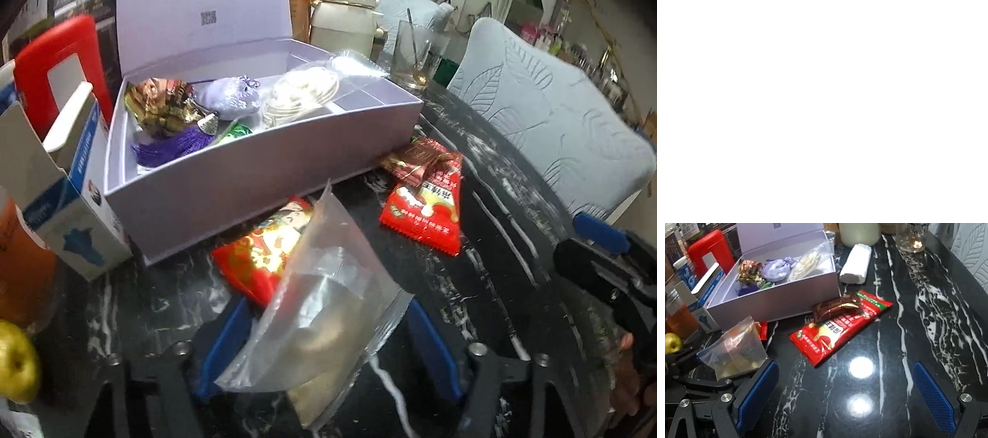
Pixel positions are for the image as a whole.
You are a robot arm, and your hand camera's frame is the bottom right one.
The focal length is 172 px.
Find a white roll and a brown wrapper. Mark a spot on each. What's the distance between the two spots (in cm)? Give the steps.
White roll: at (857, 263), depth ≈ 31.0 cm
Brown wrapper: at (836, 307), depth ≈ 22.2 cm
Offset across the image ≈ 9.1 cm
Depth offset = 31.0 − 22.2 = 8.8 cm
Total distance = √(offset across the image² + depth offset²) = √(9.1² + 8.8²) = 12.7 cm
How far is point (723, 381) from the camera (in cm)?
12.3
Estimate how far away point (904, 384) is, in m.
0.159
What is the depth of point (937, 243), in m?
0.401
